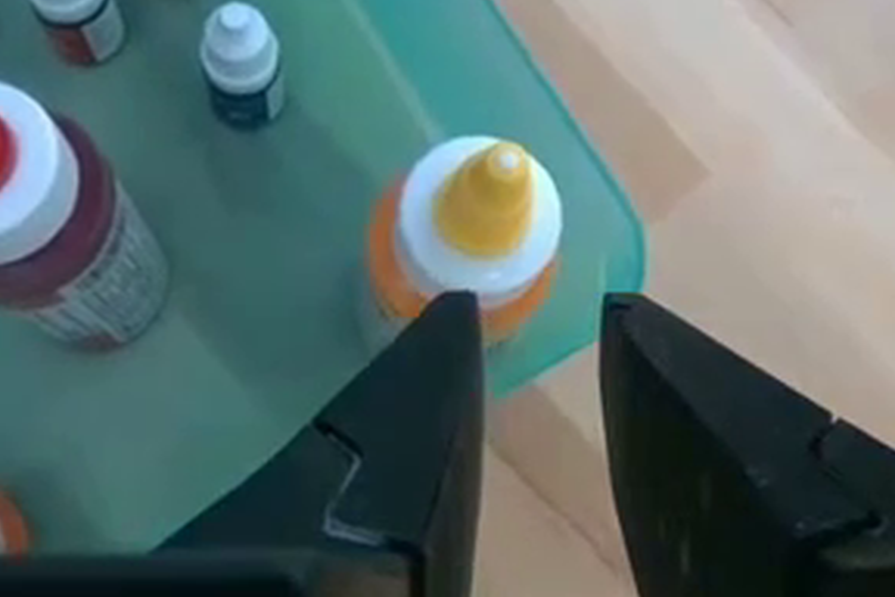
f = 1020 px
1. From the camera's view, does putting your hand on the left side of the red-capped bottle at [4, 194] and pushing move the red-capped bottle at [4, 194] toward the yellow cap at [486, 191]? Answer in JSON.
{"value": "yes"}
2. Always grabbing the rightmost remaining item in view, which of the yellow cap at [486, 191] or the red-capped bottle at [4, 194] gets picked second? Answer in JSON.
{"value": "the red-capped bottle"}
